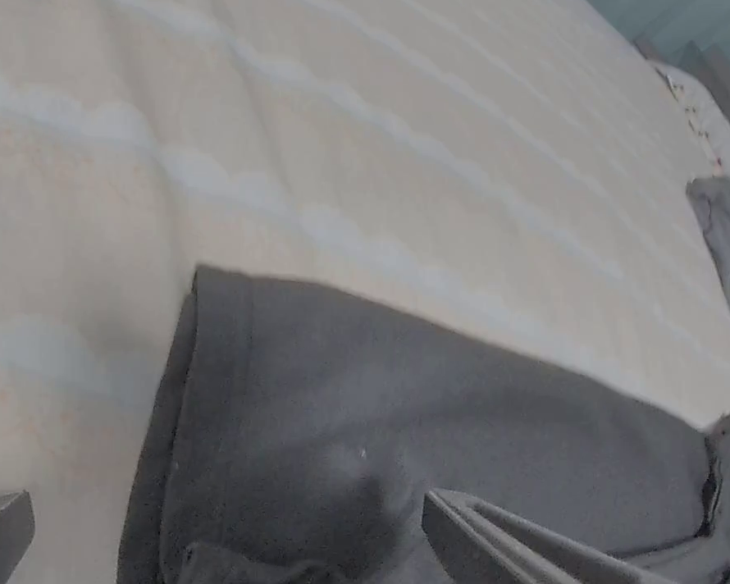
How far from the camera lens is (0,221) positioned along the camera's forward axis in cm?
8.9

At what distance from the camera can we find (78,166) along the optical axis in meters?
0.108

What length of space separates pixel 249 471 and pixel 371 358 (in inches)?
2.17

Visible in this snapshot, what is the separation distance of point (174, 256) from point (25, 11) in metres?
0.125

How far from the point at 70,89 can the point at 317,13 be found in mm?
153

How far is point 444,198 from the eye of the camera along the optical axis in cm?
21.0

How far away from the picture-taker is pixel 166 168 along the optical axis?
5.01 inches

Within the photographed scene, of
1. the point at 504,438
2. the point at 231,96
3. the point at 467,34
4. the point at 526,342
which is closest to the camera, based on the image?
the point at 231,96

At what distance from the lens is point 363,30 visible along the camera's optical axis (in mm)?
234

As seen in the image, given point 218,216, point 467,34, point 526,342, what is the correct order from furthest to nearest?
point 467,34 → point 526,342 → point 218,216

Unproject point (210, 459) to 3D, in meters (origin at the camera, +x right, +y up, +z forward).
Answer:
(-0.039, -0.046, 0.104)

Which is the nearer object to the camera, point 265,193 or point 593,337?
point 265,193

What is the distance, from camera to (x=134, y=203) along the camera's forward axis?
0.116 metres

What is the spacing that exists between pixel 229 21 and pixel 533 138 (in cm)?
22.6

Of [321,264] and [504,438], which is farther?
[504,438]

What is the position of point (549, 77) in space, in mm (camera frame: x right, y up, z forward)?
(192, 204, 400)

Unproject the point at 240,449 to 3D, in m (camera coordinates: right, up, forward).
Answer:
(-0.032, -0.044, 0.109)

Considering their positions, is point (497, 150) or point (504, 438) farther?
point (497, 150)

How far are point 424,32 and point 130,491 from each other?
31.5 centimetres

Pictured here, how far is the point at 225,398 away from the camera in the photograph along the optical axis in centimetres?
11.2

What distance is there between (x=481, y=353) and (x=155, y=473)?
13.0 cm

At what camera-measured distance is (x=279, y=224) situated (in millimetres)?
146

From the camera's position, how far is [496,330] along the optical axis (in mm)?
196
